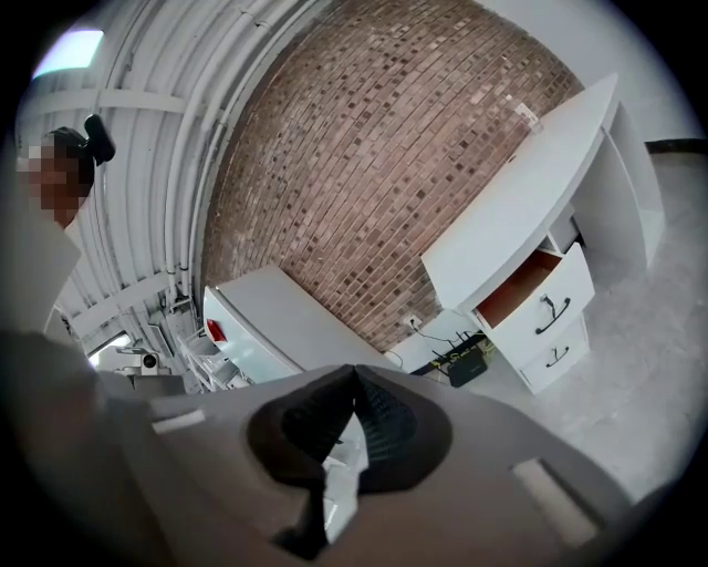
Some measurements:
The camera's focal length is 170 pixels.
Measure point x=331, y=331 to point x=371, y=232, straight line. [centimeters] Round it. around 71 cm
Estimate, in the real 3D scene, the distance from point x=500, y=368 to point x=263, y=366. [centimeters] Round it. around 137 cm
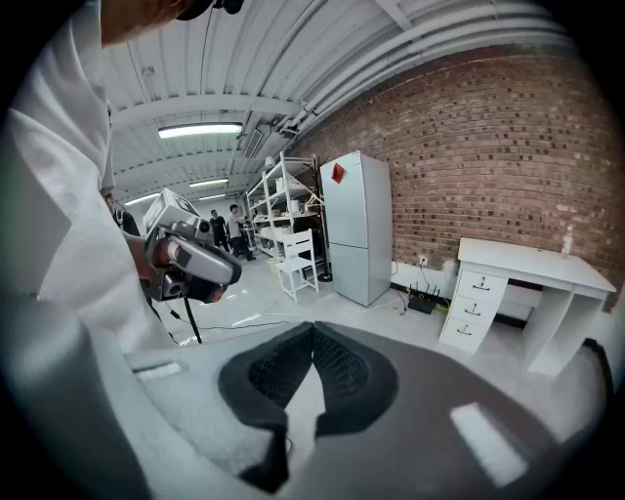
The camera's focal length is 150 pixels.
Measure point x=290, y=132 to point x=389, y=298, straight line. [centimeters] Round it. around 313 cm
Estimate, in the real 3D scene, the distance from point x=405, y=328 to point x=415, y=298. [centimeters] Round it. around 44 cm
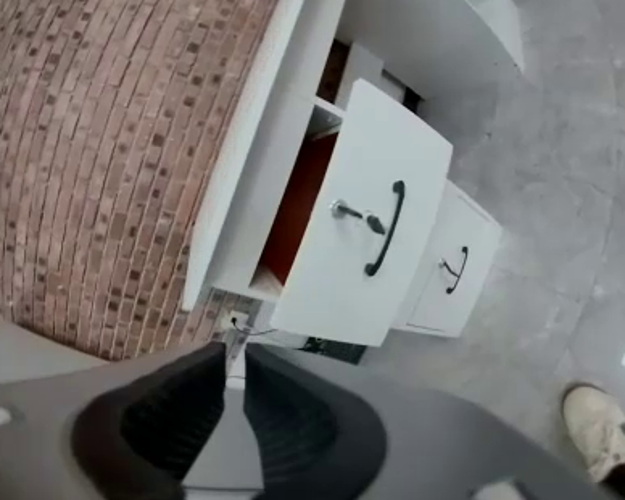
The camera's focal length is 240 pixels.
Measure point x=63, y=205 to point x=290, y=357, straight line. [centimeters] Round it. around 106 cm
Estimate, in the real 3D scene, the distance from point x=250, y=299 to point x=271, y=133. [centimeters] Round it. around 85 cm
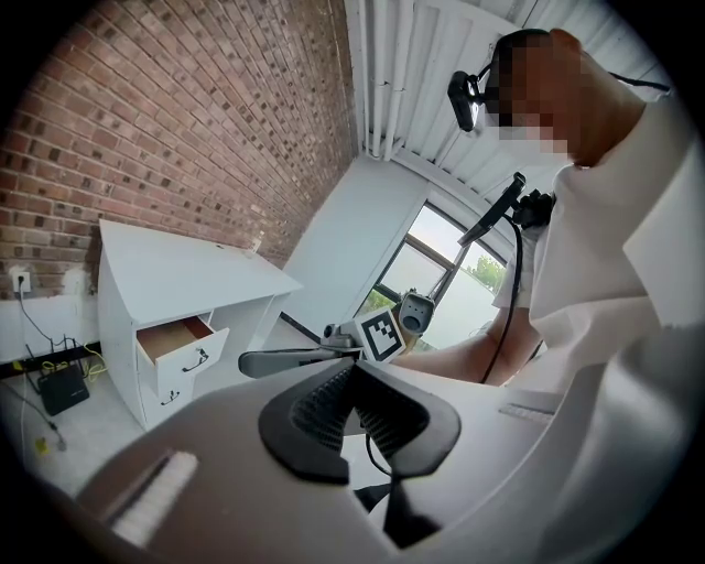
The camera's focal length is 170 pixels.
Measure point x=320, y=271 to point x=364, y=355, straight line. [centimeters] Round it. around 212 cm
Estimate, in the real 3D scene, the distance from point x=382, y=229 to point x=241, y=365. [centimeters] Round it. around 222 cm
